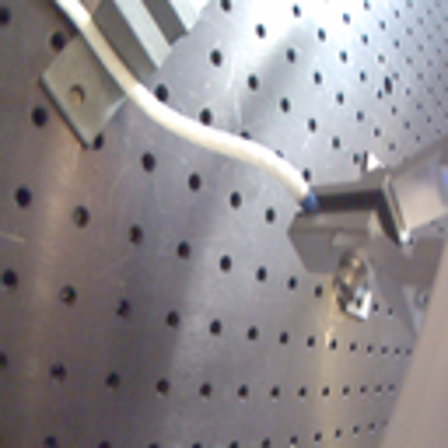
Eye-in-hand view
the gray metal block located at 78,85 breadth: 2.2 centimeters
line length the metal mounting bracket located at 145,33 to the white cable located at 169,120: 2.8 centimeters
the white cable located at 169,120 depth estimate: 14.0 centimeters
